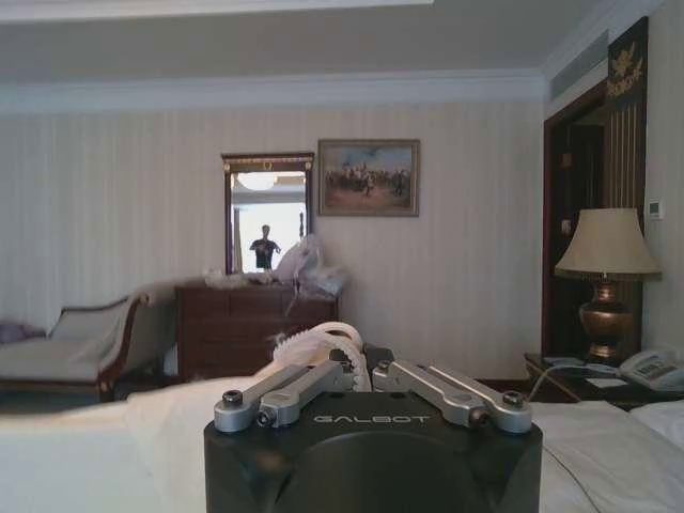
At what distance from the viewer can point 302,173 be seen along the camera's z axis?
329.5 centimetres

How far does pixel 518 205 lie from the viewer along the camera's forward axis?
3.22 meters

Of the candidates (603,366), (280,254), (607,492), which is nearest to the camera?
(607,492)

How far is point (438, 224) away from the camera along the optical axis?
327.4cm

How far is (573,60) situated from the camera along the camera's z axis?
2720 millimetres

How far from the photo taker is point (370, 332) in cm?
334.1

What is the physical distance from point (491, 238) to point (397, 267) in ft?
2.49

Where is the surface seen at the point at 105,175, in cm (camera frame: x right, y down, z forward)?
(-191.2, -69.0, 344.2)

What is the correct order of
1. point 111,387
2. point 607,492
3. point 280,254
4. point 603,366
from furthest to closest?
point 280,254, point 111,387, point 603,366, point 607,492

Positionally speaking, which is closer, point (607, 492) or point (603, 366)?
point (607, 492)

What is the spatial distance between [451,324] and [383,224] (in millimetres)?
951

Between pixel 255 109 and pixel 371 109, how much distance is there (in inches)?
36.21

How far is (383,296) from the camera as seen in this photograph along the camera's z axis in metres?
3.33

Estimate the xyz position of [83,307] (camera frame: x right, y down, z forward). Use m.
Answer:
(-2.110, 0.401, 3.474)

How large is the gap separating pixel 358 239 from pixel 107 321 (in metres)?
2.09

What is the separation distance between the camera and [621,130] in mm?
2181

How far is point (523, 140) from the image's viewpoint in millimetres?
3201

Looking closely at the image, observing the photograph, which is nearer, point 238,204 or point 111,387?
point 111,387

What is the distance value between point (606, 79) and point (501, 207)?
1.11 metres

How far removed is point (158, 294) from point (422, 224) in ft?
6.52

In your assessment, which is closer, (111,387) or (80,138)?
(111,387)

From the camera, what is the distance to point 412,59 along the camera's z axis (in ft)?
9.86

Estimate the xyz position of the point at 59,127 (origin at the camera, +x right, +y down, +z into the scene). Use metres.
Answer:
(-2.305, -1.095, 3.453)
